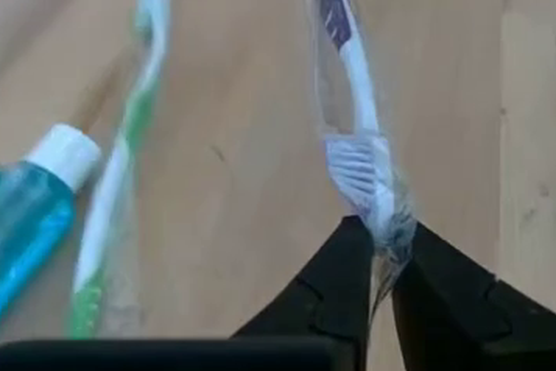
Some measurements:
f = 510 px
<question>check: width of the white cap near [64, 153] < 3.5 centimeters? Answer yes or no.</question>
<answer>yes</answer>
<question>What's the range from the camera to the white cap near [64, 153]?</question>
<answer>18.9 centimeters</answer>
